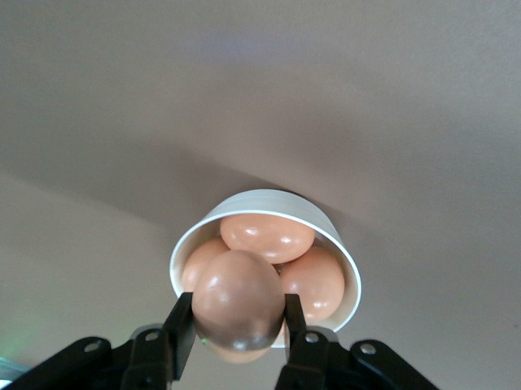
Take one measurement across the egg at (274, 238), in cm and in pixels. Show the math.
True span ≈ 5.4 cm
Edges: (221, 221), (307, 250)
Apparent span = √((307 - 221)² + (250 - 221)²) = 91 px
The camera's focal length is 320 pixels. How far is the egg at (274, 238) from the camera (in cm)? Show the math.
Depth = focal length × true span / apparent span = 320 × 5.4 / 91 = 19.0 cm
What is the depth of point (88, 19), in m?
0.170
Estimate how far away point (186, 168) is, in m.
0.210
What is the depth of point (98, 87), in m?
0.189
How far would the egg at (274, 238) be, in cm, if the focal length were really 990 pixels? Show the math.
Depth = focal length × true span / apparent span = 990 × 5.4 / 91 = 58.7 cm
